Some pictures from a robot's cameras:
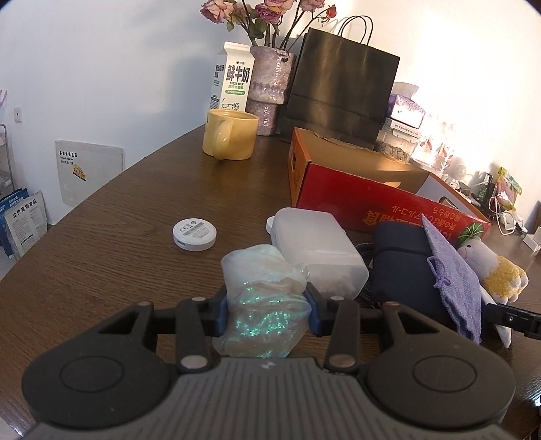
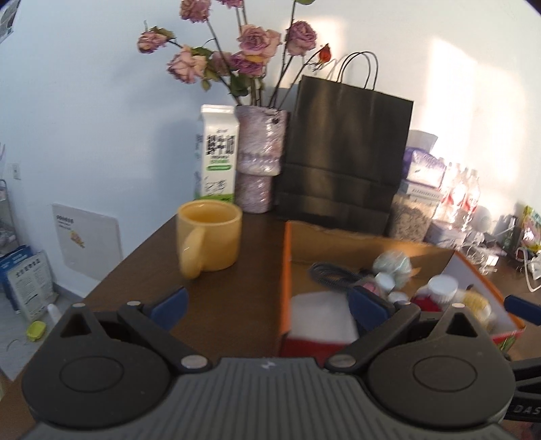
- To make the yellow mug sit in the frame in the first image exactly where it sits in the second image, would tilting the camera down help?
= no
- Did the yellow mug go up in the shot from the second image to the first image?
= yes
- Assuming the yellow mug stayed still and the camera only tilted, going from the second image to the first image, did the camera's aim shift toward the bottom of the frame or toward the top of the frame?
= toward the bottom of the frame
